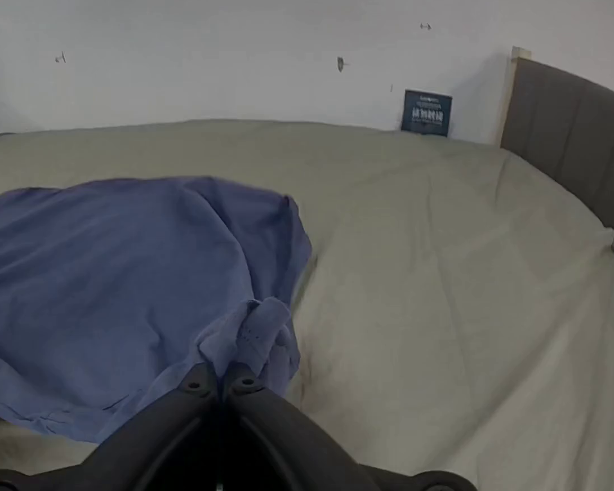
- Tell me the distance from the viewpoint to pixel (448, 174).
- 26.2 inches
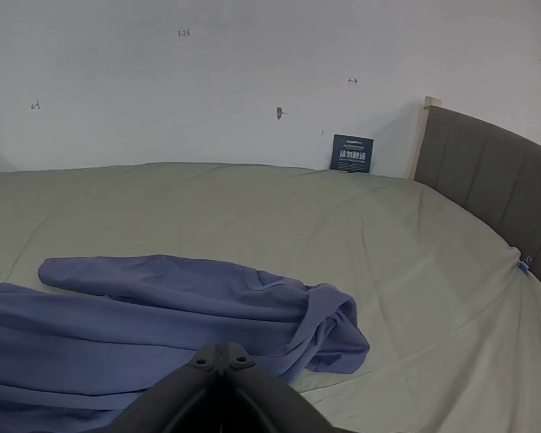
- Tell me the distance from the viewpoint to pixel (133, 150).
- 35.0 inches
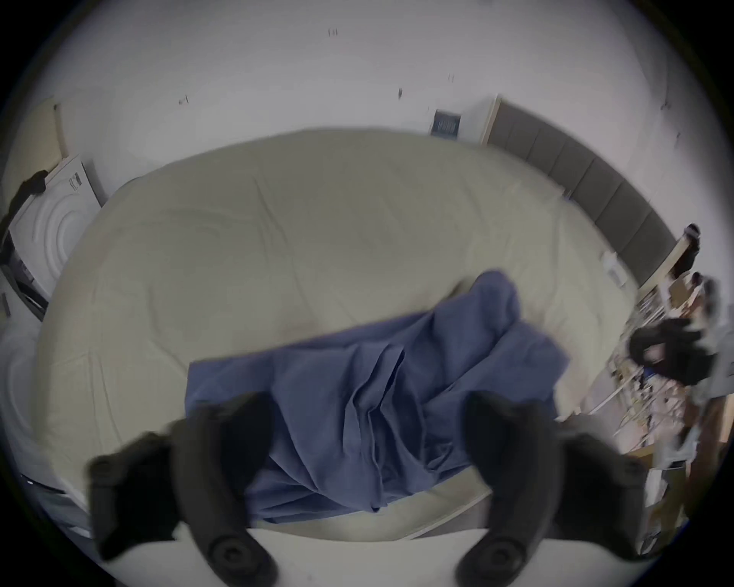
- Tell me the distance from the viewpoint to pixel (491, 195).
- 24.2 inches
